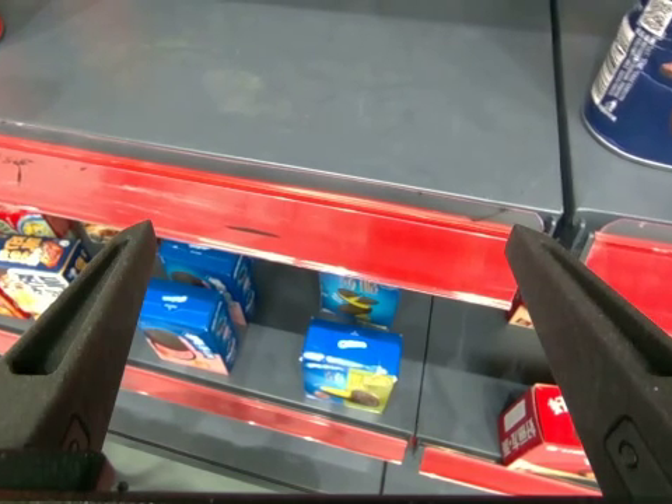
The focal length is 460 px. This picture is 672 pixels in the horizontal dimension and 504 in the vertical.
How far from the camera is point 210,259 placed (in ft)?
1.684

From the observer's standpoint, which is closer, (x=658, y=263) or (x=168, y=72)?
(x=658, y=263)

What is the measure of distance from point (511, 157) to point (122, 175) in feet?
0.644

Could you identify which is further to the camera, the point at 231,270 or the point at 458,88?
the point at 231,270

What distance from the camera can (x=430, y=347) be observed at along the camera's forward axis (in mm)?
614

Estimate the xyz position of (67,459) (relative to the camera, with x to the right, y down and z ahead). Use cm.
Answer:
(-3.7, 2.9, 6.1)

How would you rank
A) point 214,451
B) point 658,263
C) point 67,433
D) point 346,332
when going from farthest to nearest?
point 214,451 → point 346,332 → point 658,263 → point 67,433

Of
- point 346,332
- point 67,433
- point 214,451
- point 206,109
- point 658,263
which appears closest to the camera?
point 67,433

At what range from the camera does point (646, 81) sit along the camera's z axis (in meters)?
0.200

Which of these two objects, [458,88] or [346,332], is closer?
[458,88]

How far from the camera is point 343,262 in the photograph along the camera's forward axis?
23.4cm

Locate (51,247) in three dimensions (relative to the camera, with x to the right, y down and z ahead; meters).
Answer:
(-0.337, -0.006, 0.515)

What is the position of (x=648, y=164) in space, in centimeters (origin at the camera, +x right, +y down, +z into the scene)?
(14.4, -4.1, 22.1)

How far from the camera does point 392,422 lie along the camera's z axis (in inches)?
22.10

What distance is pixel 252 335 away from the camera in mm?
612

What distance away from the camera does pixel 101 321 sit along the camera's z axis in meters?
0.084

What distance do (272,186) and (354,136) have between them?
0.051 metres

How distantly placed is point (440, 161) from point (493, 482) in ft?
1.566

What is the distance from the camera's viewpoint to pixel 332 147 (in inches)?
9.07

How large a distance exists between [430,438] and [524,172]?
42.3cm

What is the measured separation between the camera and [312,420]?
56.3cm

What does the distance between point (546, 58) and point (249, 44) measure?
0.571 ft

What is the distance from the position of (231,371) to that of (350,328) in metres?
0.193
